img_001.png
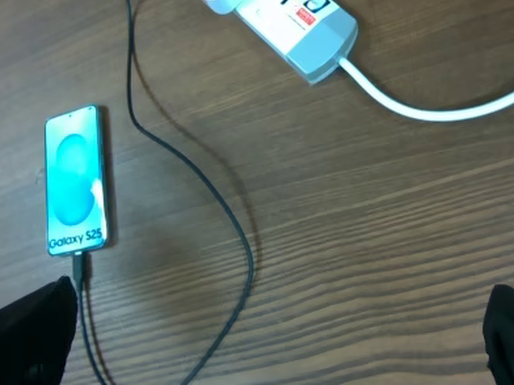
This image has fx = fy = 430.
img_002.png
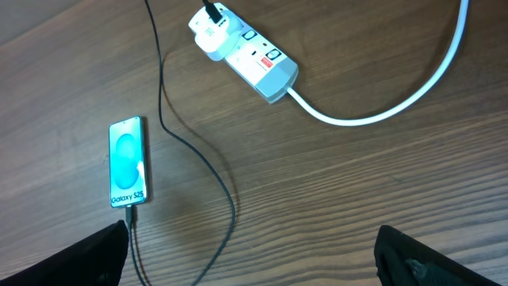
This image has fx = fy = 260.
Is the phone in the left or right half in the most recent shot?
left
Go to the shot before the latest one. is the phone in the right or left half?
left
